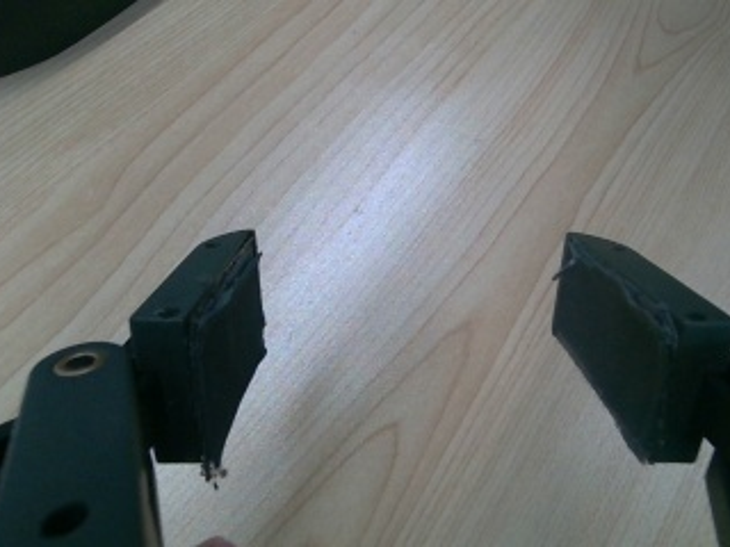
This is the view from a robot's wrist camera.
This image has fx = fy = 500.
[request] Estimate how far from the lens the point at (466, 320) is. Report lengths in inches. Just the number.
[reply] 6.4
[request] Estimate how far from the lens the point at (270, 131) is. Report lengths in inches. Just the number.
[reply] 7.3
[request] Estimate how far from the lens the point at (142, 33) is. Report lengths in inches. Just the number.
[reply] 7.9
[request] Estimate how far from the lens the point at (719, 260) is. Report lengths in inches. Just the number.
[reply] 6.9
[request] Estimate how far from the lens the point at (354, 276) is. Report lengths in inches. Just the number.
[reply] 6.5
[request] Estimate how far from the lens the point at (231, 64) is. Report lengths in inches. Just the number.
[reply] 7.8
